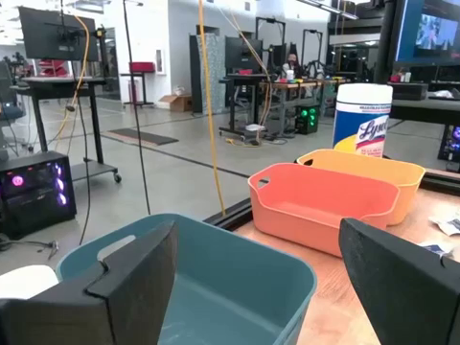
fingertip plane to the teal bin located at (235,278): 171 mm
hand lateral shift for the teal bin located at (235,278): 3 mm left
